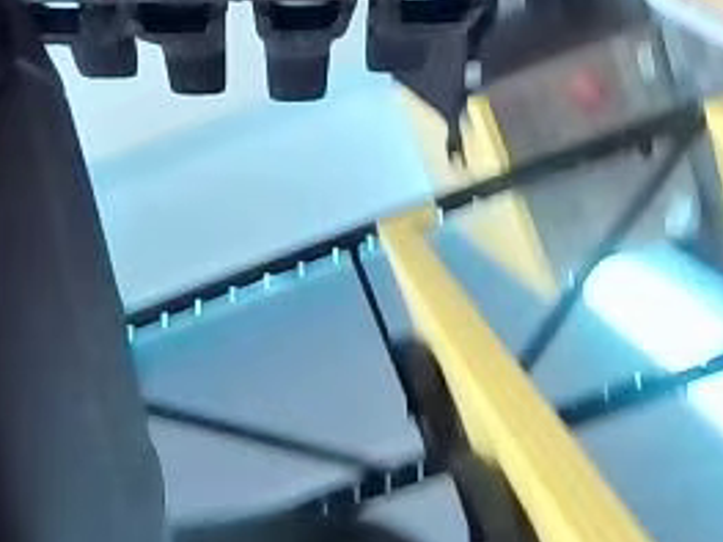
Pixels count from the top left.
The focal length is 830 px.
Checking pixel 100,301 against pixel 523,381, the one with less depth is pixel 100,301.
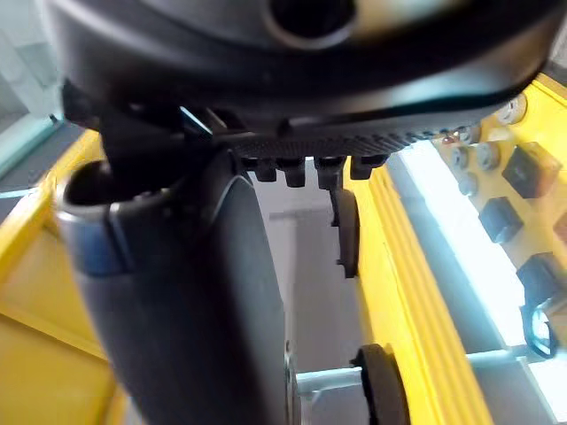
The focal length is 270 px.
Checking pixel 109,327 against pixel 418,329, the one with less depth is pixel 109,327.
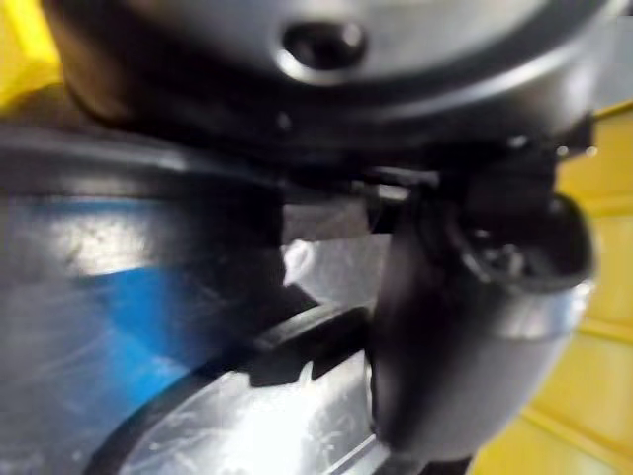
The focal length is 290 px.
Checking pixel 179,337 against pixel 444,140, the one with less depth is pixel 444,140.
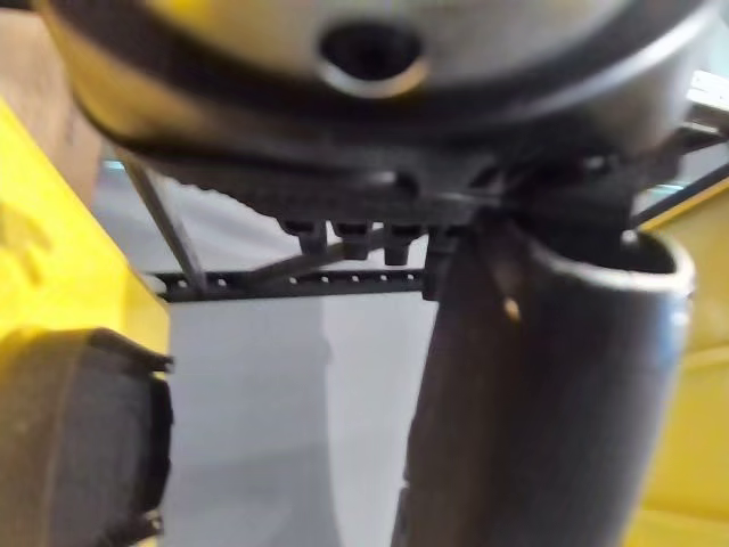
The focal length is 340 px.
Checking pixel 32,421 against pixel 568,409, the one with less depth is pixel 568,409.
